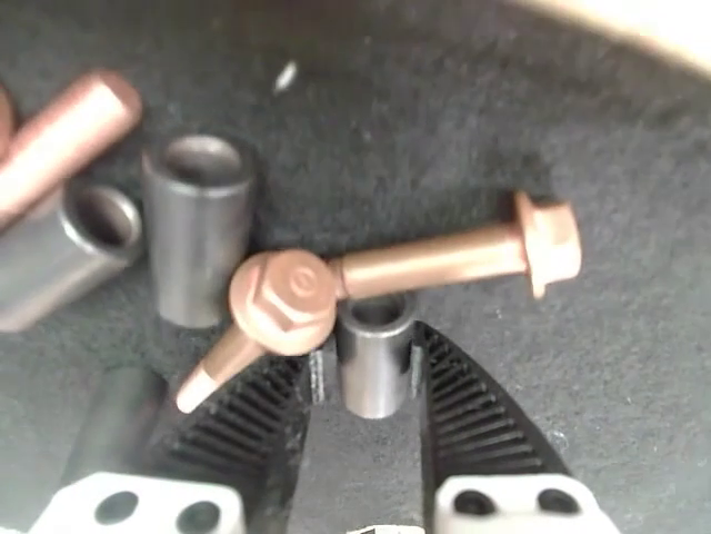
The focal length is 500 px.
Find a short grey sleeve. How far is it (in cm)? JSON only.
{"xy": [374, 335], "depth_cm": 11.2}
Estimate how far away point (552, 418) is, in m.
0.17
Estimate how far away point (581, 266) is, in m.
0.12
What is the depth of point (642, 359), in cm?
14.9
